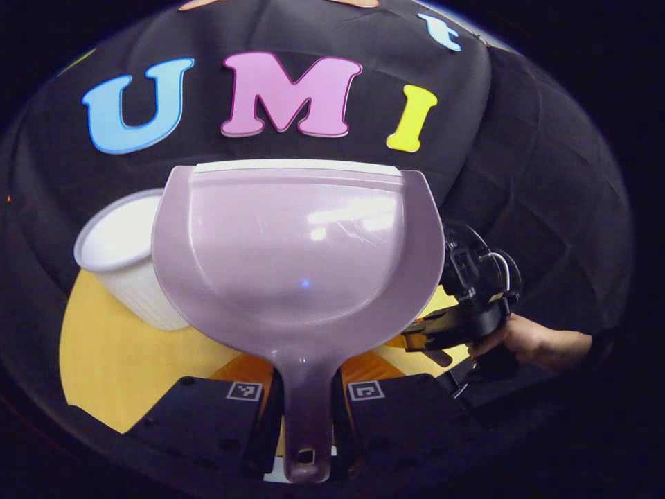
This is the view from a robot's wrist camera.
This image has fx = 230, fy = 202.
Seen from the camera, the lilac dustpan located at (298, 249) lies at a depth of 15 cm.
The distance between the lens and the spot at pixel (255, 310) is 14 cm.
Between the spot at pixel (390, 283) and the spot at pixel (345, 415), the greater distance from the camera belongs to the spot at pixel (390, 283).
